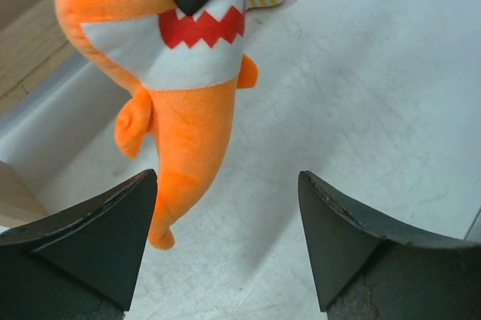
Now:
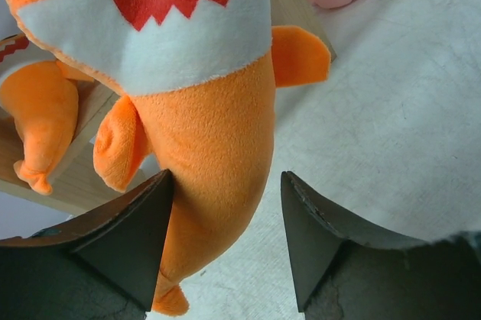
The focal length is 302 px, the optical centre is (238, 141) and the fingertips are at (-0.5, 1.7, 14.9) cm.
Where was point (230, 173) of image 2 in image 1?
[217, 142]
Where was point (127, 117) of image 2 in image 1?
[146, 105]
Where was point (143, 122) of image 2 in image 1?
[155, 108]
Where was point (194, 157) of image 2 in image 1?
[197, 132]
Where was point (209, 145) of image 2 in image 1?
[208, 124]
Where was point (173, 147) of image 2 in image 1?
[181, 125]
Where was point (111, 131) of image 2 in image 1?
[131, 115]
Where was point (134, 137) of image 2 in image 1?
[150, 119]
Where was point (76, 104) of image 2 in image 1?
out of view
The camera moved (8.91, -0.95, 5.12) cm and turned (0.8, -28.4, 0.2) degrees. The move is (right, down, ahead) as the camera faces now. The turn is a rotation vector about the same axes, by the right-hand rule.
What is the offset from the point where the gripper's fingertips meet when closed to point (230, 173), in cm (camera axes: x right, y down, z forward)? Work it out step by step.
In image 1: (217, 142)
Lens distortion: small
With the camera's turn undone = (217, 142) rotated by (-0.8, 28.4, -0.2) degrees = (375, 146)
Parallax in x = 375 - 230 = 145 px
Pixels from centre = 375 - 238 = 137 px
Depth = (focal length * move right - pixels from centre * move ahead) / parallax = (302 * 8.91 - 137 * 5.12) / 145 = (2690.82 - 701.44) / 145 = 1989.38 / 145 = 13.7 cm
Right of the camera = (x - centre x) * depth / focal length = (230 - 238) * 13.7 / 302 = -0.4 cm
Down from the camera = (y - centre y) * depth / focal length = (173 - 141) * 13.7 / 302 = 1.5 cm
Offset = (right, down, depth) - fingertips = (-0.4, 1.5, 13.7) - (-0.5, 1.7, 14.9) = (0.1, -0.2, -1.2) cm
Between the fingers? maybe
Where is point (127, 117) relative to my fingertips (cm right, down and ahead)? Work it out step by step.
In image 1: (146, 105)
Lens distortion: small
With the camera's turn undone = (146, 105) rotated by (-0.8, 28.4, -0.2) degrees = (299, 110)
Parallax in x = 299 - 127 = 172 px
Pixels from centre = 299 - 238 = 61 px
Depth = (focal length * move right - pixels from centre * move ahead) / parallax = (302 * 8.91 - 61 * 5.12) / 172 = (2690.82 - 312.32) / 172 = 2378.5 / 172 = 13.8 cm
Right of the camera = (x - centre x) * depth / focal length = (127 - 238) * 13.8 / 302 = -5.1 cm
Down from the camera = (y - centre y) * depth / focal length = (117 - 141) * 13.8 / 302 = -1.1 cm
Offset = (right, down, depth) - fingertips = (-5.1, -1.1, 13.8) - (-0.5, 1.7, 14.9) = (-4.6, -2.8, -1.1) cm
Between the fingers? no
